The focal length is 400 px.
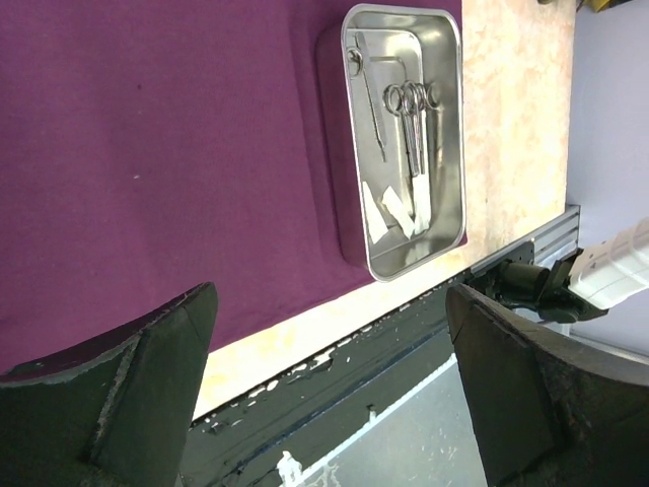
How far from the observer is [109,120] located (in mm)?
251

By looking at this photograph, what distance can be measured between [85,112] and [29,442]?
0.238 m

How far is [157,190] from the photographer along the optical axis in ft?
0.906

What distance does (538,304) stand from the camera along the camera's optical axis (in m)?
0.532

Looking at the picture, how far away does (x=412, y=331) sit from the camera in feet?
1.627

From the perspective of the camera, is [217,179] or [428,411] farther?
[428,411]

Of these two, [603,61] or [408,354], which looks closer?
[408,354]

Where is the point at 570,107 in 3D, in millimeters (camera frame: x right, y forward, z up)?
(461, 751, 262)

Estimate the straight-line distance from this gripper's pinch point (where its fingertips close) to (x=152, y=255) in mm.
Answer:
183

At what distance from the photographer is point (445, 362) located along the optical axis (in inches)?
21.60

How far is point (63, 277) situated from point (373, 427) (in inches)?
14.56

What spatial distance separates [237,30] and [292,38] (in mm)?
49

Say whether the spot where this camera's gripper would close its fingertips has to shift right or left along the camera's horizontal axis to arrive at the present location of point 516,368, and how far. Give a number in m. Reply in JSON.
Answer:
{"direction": "right", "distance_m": 0.043}

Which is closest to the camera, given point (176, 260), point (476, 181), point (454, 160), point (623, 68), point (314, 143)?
point (176, 260)

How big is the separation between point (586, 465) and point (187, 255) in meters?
0.275

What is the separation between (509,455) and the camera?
97mm

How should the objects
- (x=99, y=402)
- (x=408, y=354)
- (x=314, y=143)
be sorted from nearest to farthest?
(x=99, y=402) → (x=314, y=143) → (x=408, y=354)

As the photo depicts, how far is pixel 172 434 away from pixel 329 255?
0.928 ft

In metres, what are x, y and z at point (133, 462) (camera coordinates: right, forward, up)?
(-0.044, 0.089, -0.049)

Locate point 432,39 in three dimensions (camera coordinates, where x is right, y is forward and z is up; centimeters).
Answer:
(10.6, 40.7, 21.2)

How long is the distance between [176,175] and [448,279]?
0.381m

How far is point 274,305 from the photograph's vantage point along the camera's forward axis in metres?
0.354

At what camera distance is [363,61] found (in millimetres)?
374

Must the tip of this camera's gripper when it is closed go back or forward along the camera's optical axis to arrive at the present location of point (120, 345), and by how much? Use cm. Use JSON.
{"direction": "back", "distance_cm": 6.0}

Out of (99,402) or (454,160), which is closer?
(99,402)

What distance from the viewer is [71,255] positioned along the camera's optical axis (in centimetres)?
24.9

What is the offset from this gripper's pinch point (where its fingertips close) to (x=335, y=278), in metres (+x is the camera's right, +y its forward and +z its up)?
(0.004, 0.246, -0.015)
